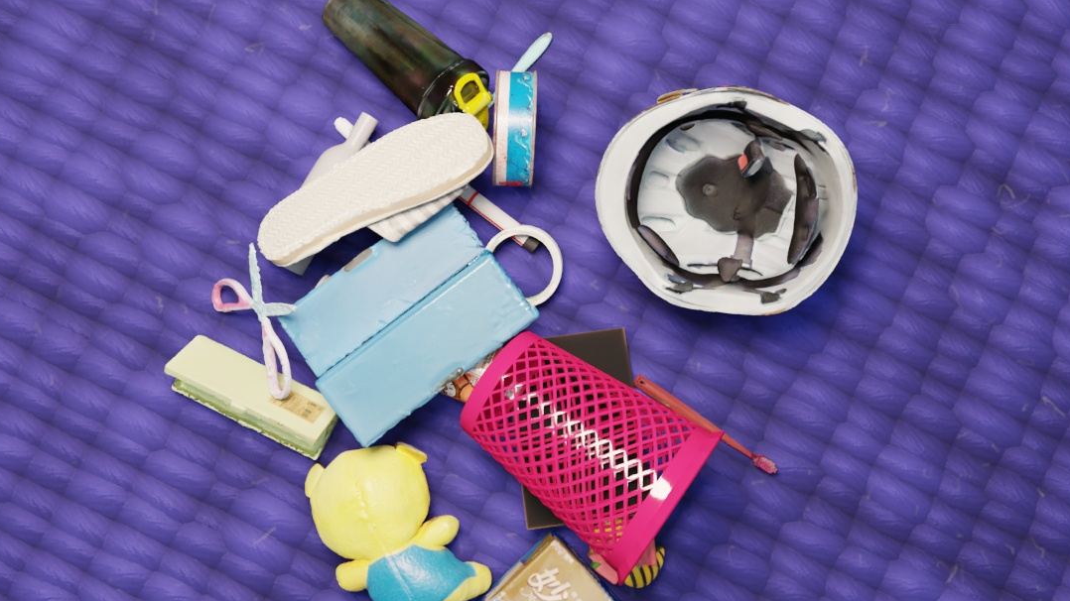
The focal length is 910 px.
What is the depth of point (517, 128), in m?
0.993
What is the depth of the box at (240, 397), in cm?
102.1
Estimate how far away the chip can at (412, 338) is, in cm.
101.7
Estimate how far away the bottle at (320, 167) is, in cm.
103.8
